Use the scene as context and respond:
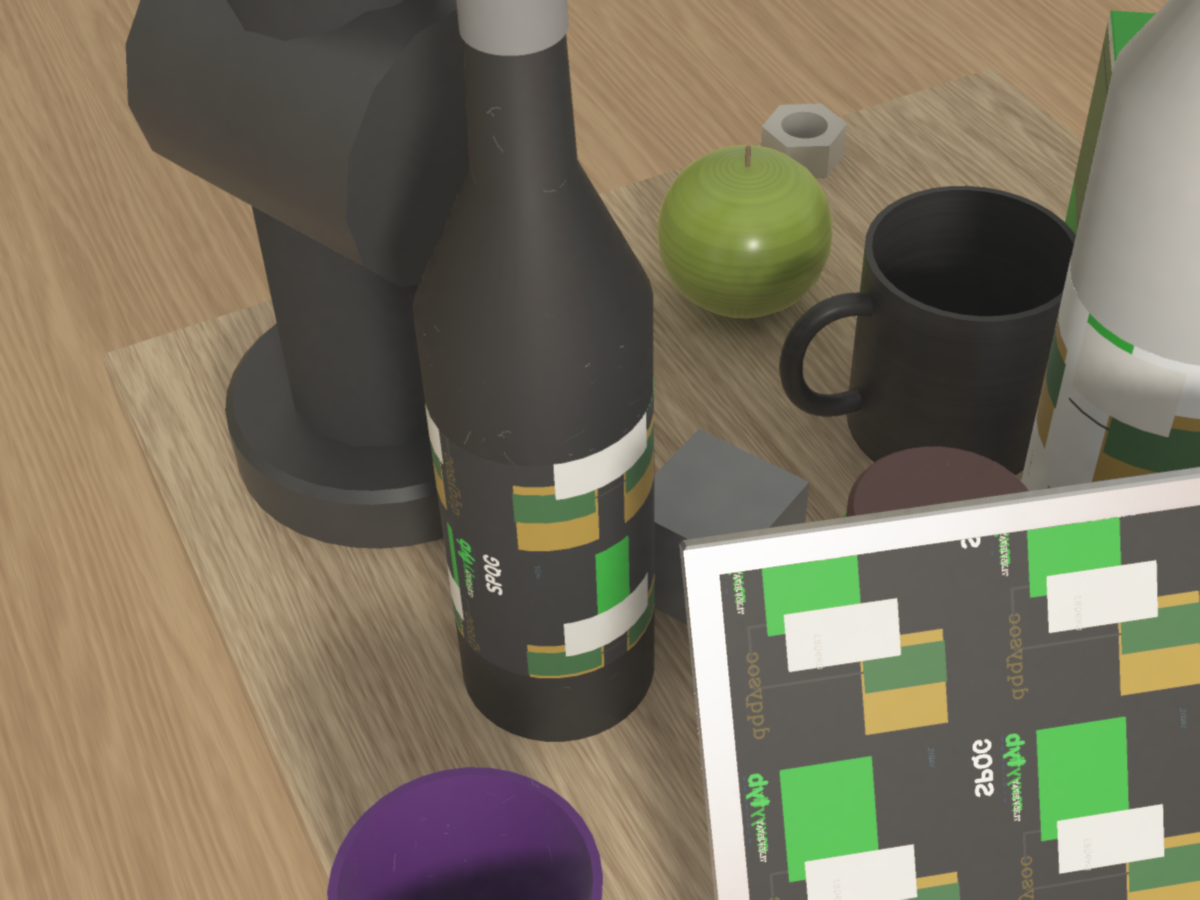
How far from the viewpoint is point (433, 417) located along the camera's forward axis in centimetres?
54.1

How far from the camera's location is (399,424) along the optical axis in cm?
69.1

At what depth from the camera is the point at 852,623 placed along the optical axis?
0.475m

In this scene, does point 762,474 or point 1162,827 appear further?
point 762,474

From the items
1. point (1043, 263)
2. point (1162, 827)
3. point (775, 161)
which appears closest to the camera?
point (1162, 827)

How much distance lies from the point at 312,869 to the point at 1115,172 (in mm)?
1012

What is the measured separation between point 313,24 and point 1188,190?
0.288 m

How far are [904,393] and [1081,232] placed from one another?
0.144 metres

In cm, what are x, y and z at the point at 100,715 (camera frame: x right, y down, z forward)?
(-43.8, 23.3, 146.9)

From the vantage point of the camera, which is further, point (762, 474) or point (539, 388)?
point (762, 474)

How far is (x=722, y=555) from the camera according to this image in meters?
0.466

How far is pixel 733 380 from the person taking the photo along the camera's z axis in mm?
772

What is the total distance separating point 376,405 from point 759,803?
10.58 inches

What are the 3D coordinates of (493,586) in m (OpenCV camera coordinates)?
(-0.037, 0.047, 0.576)

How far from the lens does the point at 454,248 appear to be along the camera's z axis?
1.636 feet

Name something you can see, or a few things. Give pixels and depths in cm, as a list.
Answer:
- mug (937, 352): 66.9 cm
- bottle (539, 400): 50.7 cm

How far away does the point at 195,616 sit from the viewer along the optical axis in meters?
1.545

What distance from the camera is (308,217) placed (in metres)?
0.588
